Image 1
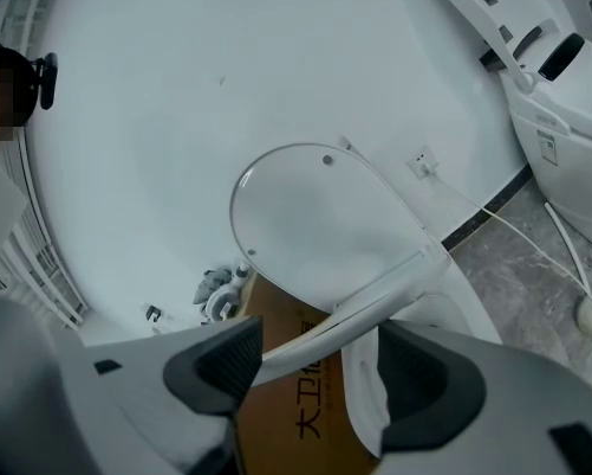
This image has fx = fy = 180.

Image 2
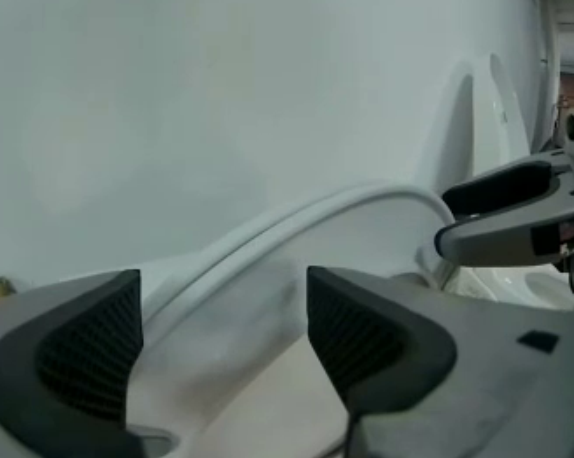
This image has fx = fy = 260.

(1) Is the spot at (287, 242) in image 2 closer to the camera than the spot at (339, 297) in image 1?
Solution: yes
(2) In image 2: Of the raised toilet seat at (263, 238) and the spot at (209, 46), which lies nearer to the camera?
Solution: the raised toilet seat at (263, 238)
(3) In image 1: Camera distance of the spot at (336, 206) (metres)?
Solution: about 0.320 m
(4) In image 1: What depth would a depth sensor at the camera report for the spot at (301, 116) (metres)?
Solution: about 0.425 m
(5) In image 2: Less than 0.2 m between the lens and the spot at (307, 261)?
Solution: yes
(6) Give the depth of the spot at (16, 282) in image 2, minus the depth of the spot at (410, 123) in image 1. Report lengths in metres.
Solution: -0.150 m
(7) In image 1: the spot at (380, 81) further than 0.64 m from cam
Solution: no
